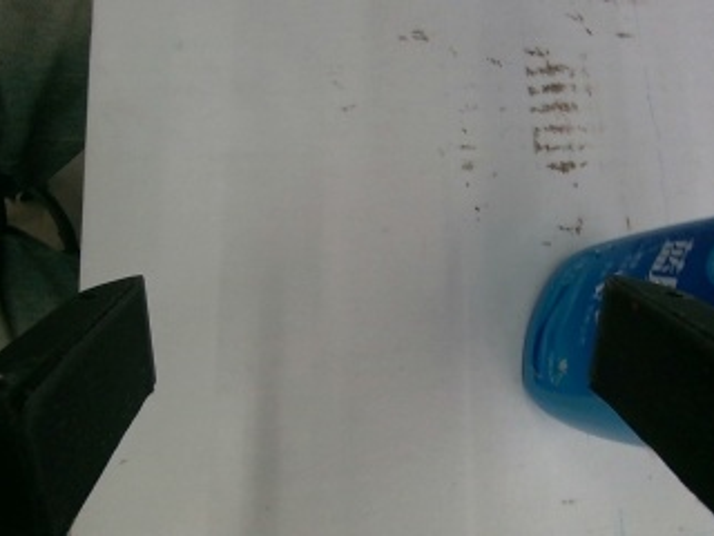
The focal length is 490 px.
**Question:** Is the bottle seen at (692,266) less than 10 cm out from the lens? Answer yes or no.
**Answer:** no

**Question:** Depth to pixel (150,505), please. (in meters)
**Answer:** 0.198 m, roughly.

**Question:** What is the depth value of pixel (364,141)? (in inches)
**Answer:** 9.6 in or so.

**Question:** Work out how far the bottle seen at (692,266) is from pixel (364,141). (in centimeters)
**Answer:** Close to 14.6 cm.

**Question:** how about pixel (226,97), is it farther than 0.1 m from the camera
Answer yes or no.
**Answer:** yes

